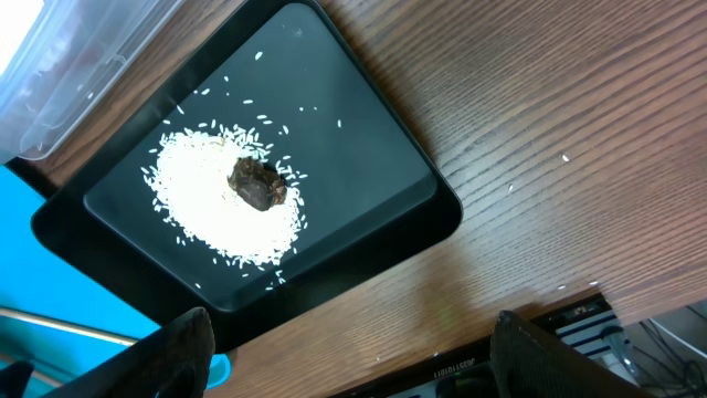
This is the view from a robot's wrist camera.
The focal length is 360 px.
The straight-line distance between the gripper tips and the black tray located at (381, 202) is 0.192m.
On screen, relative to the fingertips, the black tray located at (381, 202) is higher.
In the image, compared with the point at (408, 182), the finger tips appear lower.
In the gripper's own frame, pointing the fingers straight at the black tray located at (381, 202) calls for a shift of 0.023m to the right and 0.050m down.
